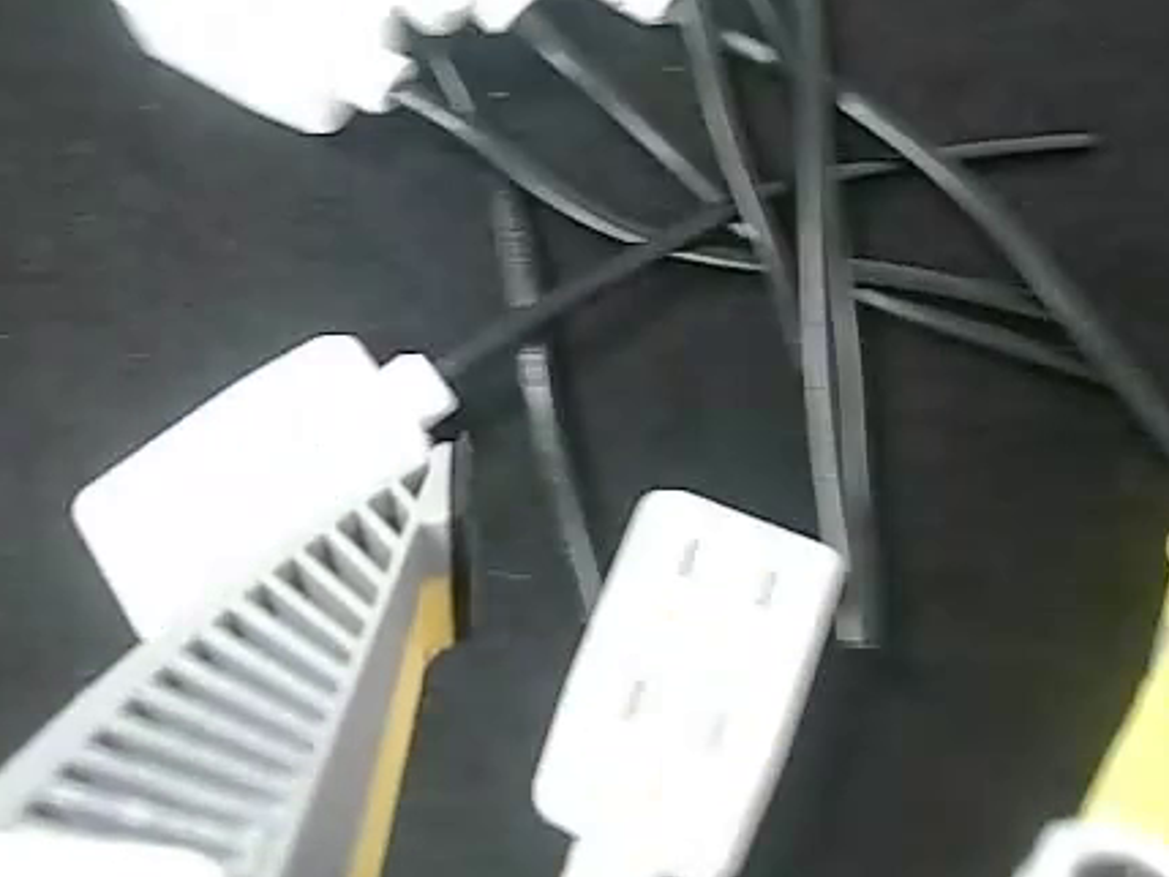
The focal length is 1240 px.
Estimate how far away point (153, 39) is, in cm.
24.7
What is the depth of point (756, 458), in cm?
21.0
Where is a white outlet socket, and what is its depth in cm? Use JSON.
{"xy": [685, 714], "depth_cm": 17.2}
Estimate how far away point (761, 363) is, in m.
0.22
